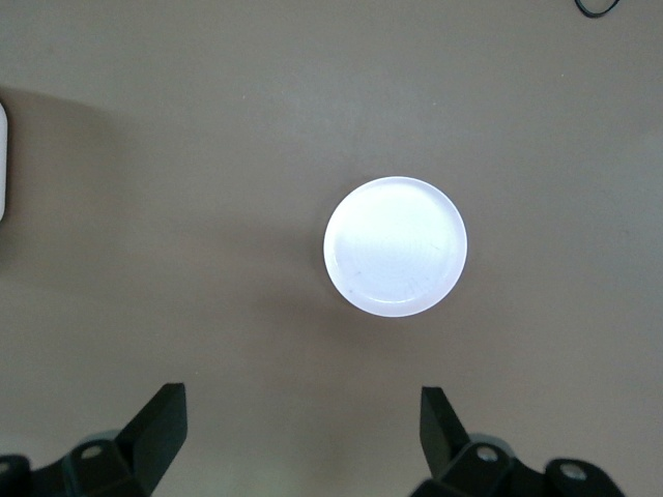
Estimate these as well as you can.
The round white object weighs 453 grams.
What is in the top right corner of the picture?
It is a curved piece of something thin and dark, like a cable or loop, mostly out of view.
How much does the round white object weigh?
It weighs 453 grams.
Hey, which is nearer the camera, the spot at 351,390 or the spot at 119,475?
The spot at 119,475
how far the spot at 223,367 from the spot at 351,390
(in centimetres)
18.6 centimetres
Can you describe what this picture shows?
A round white plate-like object lies on a plain greyish-brown surface, with two black gripper fingers at the bottom and small parts of other objects at the left and top right edges.
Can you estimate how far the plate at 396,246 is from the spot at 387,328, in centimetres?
11.5 centimetres
